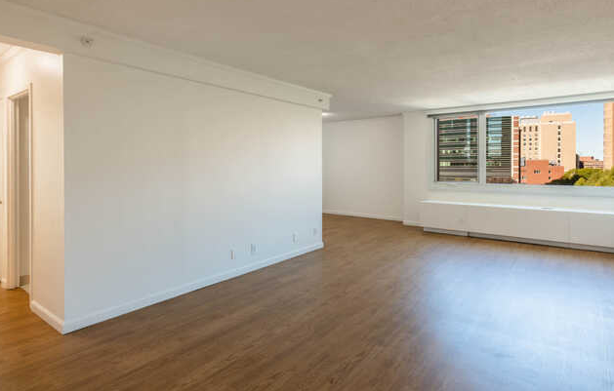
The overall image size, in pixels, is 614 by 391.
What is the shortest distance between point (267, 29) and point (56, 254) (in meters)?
2.73

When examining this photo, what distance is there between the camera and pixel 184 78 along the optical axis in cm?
386

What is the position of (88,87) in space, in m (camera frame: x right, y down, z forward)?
(-1.94, -0.96, 3.10)

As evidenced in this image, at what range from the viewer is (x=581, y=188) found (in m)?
6.39

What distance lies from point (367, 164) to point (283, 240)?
489cm

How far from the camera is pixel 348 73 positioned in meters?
4.64

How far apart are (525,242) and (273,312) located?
536 cm

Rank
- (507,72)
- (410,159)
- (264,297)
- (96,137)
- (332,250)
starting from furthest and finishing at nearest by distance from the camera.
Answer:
1. (410,159)
2. (332,250)
3. (507,72)
4. (264,297)
5. (96,137)

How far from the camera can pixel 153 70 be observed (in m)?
3.57

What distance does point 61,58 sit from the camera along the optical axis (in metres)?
2.95

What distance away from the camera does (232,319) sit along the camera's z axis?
10.8 feet

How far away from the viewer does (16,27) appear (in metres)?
2.63

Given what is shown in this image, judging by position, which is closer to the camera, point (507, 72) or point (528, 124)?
point (507, 72)

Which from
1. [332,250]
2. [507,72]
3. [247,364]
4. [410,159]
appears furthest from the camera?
[410,159]

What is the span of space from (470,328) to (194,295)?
9.18ft

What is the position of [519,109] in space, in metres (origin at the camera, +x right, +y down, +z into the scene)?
(4.25, -1.72, 7.04)

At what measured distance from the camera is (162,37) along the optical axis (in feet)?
10.8

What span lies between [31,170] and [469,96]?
6484 mm

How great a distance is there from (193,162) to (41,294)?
194 cm

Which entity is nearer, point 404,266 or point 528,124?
point 404,266

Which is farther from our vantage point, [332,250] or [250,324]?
[332,250]

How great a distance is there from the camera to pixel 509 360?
256 cm

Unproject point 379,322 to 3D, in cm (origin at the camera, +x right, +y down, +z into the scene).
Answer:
(66, 117, 322)
